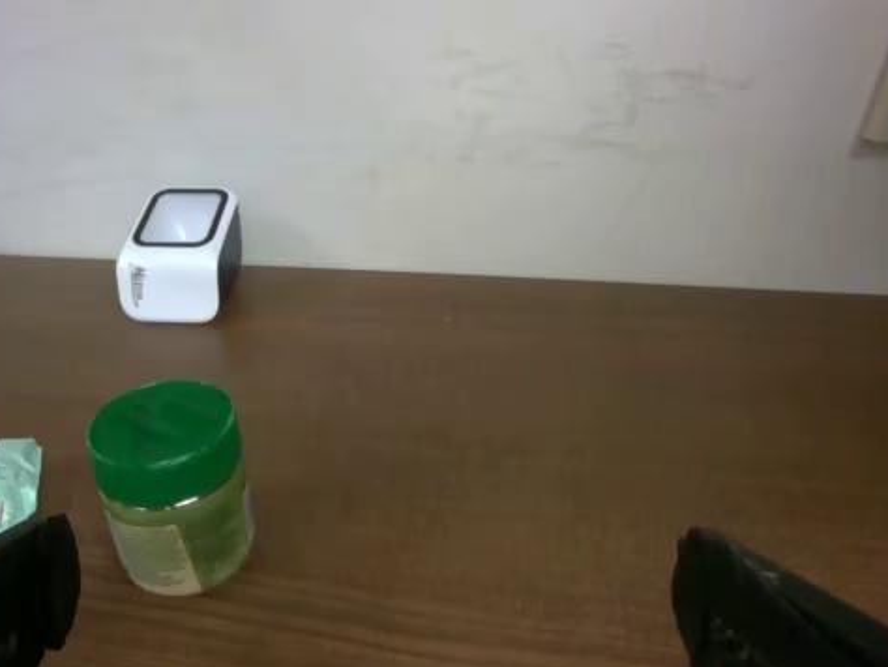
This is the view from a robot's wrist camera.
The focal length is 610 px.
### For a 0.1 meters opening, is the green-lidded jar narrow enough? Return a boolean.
true

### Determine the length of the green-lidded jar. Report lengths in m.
0.101 meters

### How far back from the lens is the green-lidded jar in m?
0.261 meters

